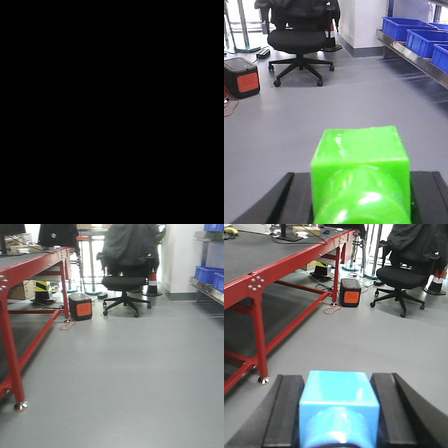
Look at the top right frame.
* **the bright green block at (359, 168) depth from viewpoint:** 0.093 meters
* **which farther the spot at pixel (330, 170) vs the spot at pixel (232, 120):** The spot at pixel (232, 120)
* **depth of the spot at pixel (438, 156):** 1.868 meters
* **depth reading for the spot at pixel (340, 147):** 0.102 meters
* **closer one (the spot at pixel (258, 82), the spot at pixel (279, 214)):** The spot at pixel (279, 214)
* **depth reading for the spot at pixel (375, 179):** 0.090 meters
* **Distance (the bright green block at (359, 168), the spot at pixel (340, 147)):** 0.012 meters
